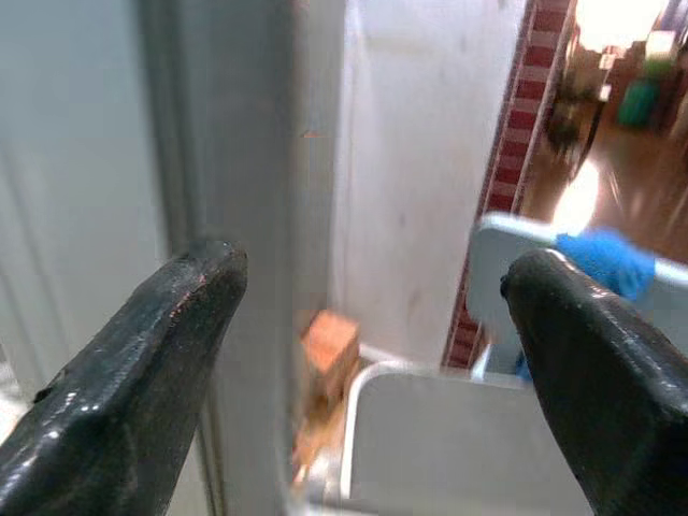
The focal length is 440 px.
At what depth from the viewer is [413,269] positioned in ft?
3.336

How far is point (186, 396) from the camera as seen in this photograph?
72 mm

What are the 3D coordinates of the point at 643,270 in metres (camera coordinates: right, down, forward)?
(0.332, 0.020, 0.486)

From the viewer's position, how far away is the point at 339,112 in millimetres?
874

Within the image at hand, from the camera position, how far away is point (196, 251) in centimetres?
8.8

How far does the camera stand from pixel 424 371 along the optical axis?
0.619m

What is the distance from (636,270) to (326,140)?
56.1 centimetres

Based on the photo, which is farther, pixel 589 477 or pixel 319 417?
pixel 319 417

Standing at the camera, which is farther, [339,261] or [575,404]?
[339,261]

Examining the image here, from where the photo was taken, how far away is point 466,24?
2.490 ft

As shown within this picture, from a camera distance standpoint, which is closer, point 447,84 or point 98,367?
point 98,367

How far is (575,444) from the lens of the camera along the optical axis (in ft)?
0.247

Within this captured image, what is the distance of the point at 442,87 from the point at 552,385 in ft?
2.726

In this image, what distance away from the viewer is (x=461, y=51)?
779mm

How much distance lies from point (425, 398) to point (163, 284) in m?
0.556

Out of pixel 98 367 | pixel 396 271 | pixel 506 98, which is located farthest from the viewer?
pixel 396 271

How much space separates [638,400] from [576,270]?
0.030m

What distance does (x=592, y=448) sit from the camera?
7.1cm

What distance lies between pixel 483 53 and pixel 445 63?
70 millimetres

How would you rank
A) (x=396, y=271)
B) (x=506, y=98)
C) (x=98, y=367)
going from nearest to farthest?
1. (x=98, y=367)
2. (x=506, y=98)
3. (x=396, y=271)

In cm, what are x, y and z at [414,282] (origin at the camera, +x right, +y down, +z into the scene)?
(16.3, 7.0, 103.1)

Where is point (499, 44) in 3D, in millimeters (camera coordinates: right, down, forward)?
(264, -356, 746)

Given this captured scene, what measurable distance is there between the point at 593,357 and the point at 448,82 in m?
0.832
